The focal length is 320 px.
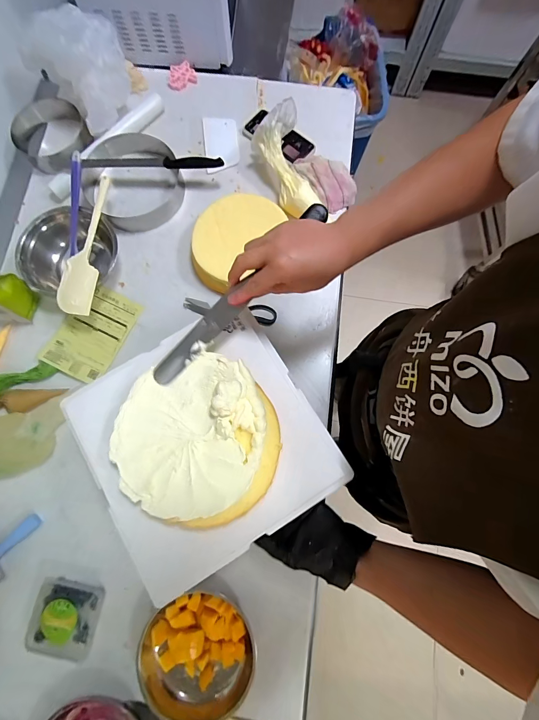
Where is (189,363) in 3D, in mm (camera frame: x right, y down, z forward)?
(-110, 5, 437)

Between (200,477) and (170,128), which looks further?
(170,128)

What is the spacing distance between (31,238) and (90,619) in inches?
26.86

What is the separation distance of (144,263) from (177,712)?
0.79 m

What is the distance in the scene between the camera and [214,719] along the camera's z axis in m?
0.49

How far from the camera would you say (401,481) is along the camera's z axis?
31.8 centimetres

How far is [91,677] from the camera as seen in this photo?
1.739 feet

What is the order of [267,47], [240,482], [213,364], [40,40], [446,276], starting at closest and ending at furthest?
[240,482], [213,364], [40,40], [267,47], [446,276]

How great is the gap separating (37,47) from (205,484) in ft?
2.90

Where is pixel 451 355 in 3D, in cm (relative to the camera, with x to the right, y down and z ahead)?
(16.5, -0.4, 28.6)

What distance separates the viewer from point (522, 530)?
0.685 feet

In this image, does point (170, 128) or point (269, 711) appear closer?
point (269, 711)

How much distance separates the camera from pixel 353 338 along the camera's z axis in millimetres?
1516

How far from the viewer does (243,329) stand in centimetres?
48.0

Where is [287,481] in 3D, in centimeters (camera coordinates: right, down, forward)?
(2.5, 16.6, 43.3)

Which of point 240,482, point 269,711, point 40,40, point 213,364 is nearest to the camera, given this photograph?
point 240,482

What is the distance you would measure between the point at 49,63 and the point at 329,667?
2.08 meters

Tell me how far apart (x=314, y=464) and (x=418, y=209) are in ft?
1.12

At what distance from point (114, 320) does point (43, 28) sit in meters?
0.57

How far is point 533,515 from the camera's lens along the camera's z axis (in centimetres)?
20.5

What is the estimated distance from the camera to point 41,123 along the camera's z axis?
73.5 centimetres

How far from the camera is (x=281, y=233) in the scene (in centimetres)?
37.3

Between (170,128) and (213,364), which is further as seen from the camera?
(170,128)
